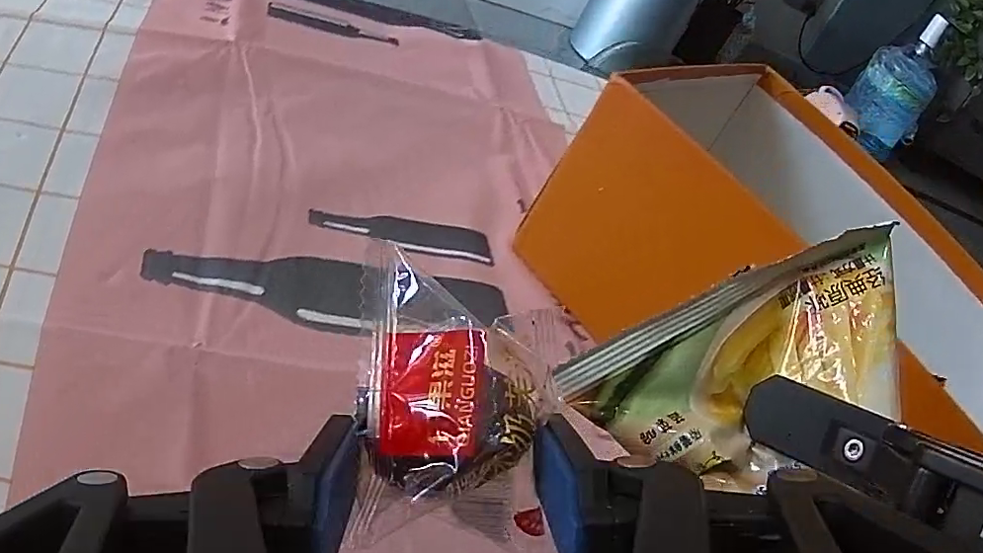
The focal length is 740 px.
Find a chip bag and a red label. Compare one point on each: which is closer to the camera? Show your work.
Chip bag: pixel (668, 384), depth ≈ 19.2 cm
Red label: pixel (432, 375), depth ≈ 14.2 cm
Compare the depths: 14.2 < 19.2
Closer to the camera: red label
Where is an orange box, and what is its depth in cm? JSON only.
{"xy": [696, 175], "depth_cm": 31.7}
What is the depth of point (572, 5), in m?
1.873
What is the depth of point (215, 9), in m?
0.466
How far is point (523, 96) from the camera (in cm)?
54.6
